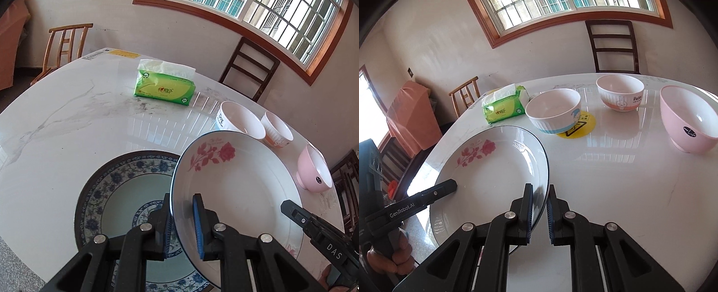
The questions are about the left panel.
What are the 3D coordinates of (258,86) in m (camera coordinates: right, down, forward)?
(0.623, -0.477, 1.024)

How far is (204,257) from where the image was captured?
61 mm

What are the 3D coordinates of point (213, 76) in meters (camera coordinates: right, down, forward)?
(0.254, -0.534, 1.049)

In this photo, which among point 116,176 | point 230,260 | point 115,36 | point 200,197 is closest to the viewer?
point 230,260

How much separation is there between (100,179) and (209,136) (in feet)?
0.45

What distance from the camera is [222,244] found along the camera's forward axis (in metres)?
0.06

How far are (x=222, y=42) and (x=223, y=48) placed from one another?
0.05 meters

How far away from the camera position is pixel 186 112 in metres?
0.35

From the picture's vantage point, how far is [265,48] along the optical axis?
79.5 cm

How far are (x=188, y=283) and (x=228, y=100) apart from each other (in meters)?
0.50

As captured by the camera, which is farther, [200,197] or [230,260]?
[200,197]

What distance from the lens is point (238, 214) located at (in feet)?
0.48

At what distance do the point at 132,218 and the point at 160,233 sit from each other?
108mm

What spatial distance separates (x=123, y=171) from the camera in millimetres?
189

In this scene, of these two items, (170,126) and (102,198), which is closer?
(102,198)

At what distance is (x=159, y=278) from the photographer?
121mm

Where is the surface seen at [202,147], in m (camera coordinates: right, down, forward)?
(0.024, 0.001, 0.154)

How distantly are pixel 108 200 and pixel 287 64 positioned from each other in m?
1.32

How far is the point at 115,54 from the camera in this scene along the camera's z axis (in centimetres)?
49.8

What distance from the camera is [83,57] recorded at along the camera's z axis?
0.42 meters

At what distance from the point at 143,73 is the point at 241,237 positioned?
13.40 inches

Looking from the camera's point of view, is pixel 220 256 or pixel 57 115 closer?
pixel 220 256

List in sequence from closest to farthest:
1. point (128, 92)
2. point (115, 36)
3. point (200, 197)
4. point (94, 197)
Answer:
1. point (200, 197)
2. point (94, 197)
3. point (128, 92)
4. point (115, 36)
